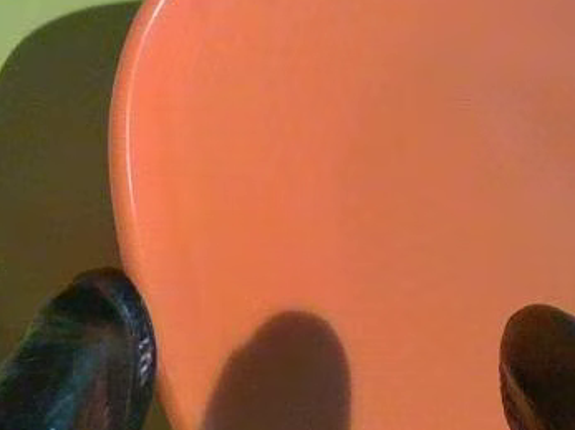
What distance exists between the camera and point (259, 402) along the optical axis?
10.0cm

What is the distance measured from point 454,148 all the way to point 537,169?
2.8cm

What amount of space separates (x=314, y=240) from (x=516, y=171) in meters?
0.07

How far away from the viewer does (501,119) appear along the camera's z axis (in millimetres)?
181

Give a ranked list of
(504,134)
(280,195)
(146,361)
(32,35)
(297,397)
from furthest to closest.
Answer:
(504,134) > (32,35) > (280,195) > (297,397) > (146,361)

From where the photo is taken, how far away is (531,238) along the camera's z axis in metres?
0.16

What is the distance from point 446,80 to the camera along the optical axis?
0.17 m

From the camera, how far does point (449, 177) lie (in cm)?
15.9

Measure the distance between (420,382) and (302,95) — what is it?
0.06 m

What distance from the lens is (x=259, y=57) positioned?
133mm

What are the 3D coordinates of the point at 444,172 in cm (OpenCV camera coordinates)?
(3.6, -1.0, 15.8)

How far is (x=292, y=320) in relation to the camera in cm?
11.4

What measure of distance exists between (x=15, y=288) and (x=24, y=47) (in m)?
0.06

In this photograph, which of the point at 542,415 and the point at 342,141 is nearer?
the point at 542,415

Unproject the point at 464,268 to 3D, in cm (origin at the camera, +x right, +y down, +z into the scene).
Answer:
(3.7, 1.1, 14.3)

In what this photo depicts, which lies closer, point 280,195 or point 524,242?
point 280,195

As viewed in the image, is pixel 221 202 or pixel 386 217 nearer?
pixel 221 202

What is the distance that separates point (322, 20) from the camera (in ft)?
0.48

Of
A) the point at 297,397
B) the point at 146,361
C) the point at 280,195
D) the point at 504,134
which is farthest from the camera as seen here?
the point at 504,134

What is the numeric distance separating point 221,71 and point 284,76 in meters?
0.02

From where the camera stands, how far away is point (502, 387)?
0.10 metres

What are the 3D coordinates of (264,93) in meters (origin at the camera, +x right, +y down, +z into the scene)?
(-0.005, -0.023, 0.132)

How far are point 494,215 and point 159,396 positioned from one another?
98mm
